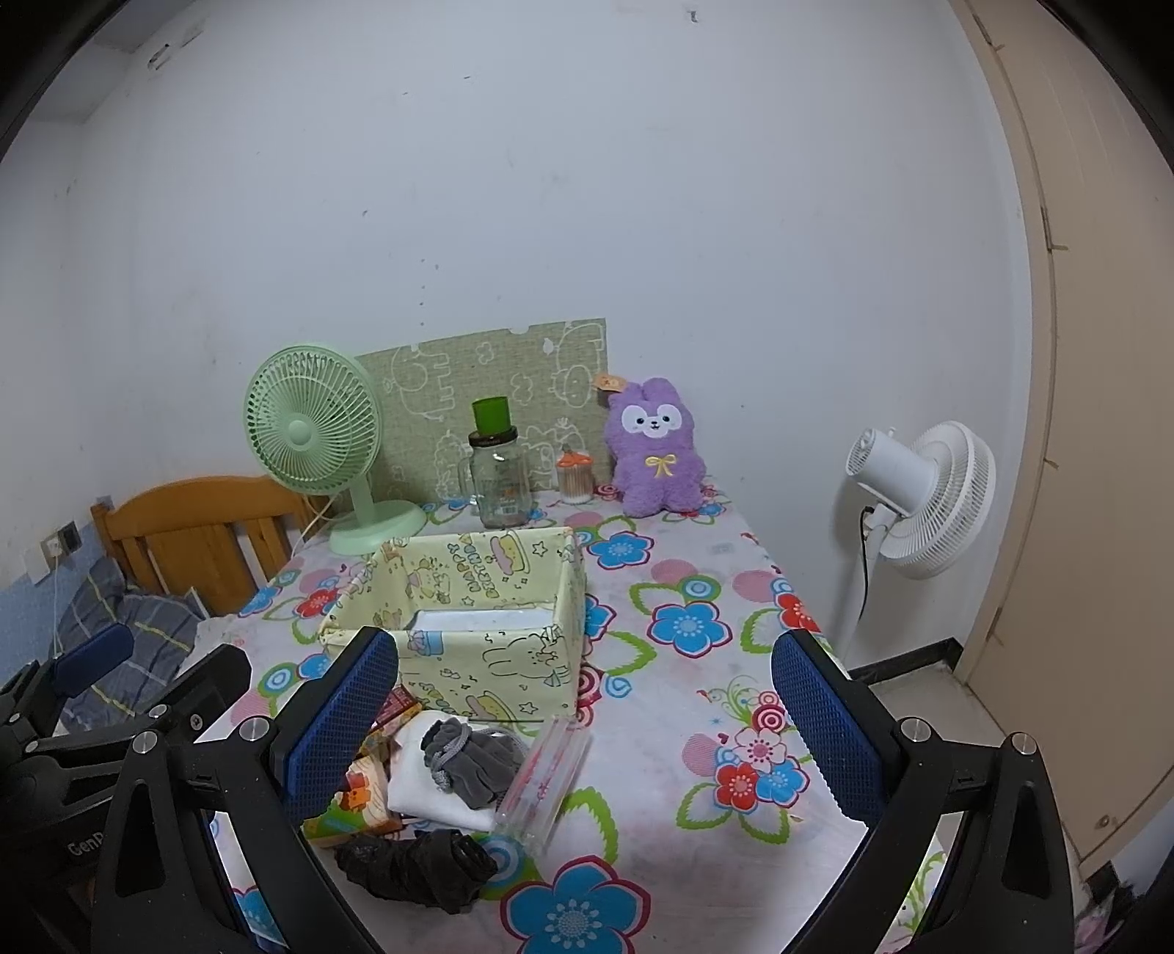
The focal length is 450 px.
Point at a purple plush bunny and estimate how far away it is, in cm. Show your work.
Location: (650, 425)
Edge pixels: (614, 455), (693, 440)
Size in pixels = √((693 - 614)² + (455 - 440)²) = 80 px
Physical size ≈ 12.0 cm
Distance from the camera = focal length · physical size / size in pixels = 450 · 12.0 / 80 = 67.5 cm
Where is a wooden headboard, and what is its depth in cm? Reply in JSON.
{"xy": [197, 548], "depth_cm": 78.9}
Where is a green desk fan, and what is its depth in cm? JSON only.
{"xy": [312, 409], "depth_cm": 49.8}
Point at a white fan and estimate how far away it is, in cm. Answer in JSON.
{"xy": [931, 488], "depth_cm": 58.6}
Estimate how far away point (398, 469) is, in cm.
77.5
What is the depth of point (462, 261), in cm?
64.0
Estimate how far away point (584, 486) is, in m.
0.714
